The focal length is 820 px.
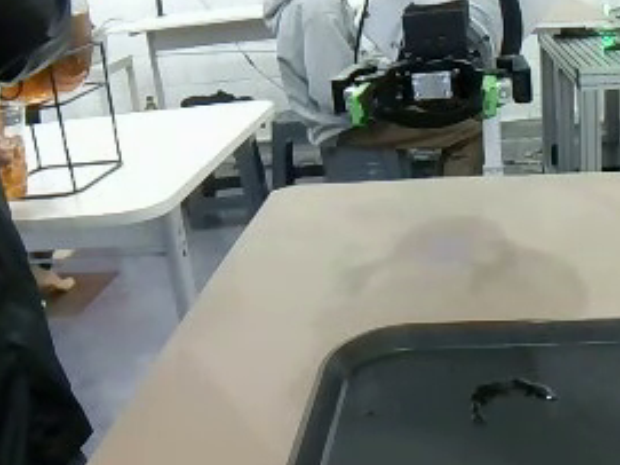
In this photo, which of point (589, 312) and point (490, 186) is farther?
point (490, 186)

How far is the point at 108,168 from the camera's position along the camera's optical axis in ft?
3.59

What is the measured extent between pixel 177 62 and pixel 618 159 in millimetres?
2208

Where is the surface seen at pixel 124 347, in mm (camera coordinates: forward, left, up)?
(2667, 617, -371)

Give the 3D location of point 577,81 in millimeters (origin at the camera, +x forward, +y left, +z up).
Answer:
(2359, -795, 461)

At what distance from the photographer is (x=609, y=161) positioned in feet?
8.50

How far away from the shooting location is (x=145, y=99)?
3881 millimetres

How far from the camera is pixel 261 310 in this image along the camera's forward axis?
2.125 feet

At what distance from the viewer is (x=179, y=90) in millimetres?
3965

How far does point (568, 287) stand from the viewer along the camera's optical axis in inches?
24.55

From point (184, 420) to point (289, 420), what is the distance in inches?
2.66

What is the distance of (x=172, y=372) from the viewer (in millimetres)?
565

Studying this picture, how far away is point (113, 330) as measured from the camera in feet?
9.15

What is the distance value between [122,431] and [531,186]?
53.9cm

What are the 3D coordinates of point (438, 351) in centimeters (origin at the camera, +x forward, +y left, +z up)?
(55.1, -8.6, -8.1)

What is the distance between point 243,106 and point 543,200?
2.264 ft

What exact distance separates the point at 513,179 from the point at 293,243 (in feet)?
0.90

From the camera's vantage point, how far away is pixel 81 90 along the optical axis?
3.584 feet

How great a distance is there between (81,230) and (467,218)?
1.450ft
